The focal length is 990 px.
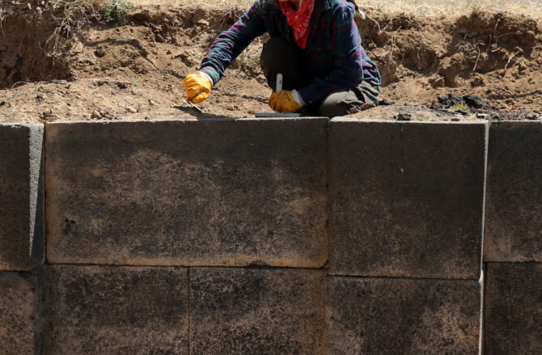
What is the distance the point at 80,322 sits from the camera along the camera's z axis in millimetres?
4378

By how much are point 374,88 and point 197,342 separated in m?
1.81

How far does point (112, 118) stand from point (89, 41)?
2.69m

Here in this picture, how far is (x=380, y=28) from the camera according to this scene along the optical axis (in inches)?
306

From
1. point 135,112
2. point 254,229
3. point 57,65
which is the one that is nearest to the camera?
point 254,229

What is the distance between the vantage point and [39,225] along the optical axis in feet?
14.2

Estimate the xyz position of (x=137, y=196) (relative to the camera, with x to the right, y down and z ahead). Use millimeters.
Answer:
(-582, 81, 4285)

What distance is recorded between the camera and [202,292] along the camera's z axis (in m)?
4.29

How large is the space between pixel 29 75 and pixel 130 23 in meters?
0.89

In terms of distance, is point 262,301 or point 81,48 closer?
point 262,301

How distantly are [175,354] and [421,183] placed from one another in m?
1.31

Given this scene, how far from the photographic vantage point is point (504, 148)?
4286 mm

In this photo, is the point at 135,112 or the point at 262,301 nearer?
the point at 262,301

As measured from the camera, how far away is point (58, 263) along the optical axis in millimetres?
4379

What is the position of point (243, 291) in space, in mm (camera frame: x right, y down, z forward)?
(-122, 496, 4283)

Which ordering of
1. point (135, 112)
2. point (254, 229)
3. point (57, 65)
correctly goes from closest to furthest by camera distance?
point (254, 229), point (135, 112), point (57, 65)

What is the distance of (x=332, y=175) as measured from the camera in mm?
4124

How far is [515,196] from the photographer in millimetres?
4309

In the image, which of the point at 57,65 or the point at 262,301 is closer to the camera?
the point at 262,301

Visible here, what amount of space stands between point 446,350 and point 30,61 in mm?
4237

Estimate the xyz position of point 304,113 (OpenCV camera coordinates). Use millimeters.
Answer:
(172, -328, 5079)

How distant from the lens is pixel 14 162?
4223mm

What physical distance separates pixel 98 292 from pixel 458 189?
163cm
